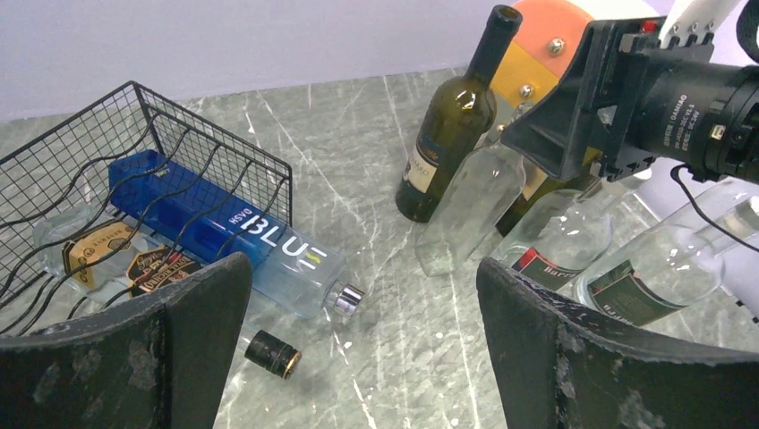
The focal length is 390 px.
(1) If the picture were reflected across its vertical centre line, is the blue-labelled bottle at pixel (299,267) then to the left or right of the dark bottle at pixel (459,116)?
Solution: right
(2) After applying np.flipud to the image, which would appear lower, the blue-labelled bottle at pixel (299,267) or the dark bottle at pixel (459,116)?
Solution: the dark bottle
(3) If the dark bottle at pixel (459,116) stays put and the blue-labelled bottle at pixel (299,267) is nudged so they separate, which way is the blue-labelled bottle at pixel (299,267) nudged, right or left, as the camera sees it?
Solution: left
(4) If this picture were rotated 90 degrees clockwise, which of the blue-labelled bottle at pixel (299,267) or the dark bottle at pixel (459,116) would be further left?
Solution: the blue-labelled bottle
